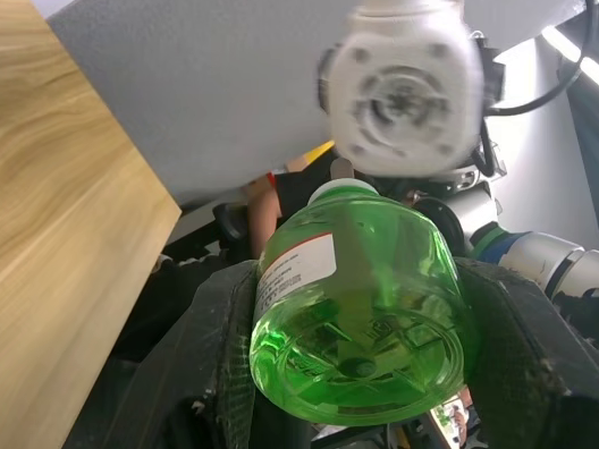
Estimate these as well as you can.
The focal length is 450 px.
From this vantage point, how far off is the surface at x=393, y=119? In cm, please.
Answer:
15.2cm
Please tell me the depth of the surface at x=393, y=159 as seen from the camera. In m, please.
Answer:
0.160m
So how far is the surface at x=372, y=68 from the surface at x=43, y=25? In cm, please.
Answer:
51.5cm
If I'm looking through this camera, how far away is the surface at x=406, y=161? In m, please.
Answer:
0.160m
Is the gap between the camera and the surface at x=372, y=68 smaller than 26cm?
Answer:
yes
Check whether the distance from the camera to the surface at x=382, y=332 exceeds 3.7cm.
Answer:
yes
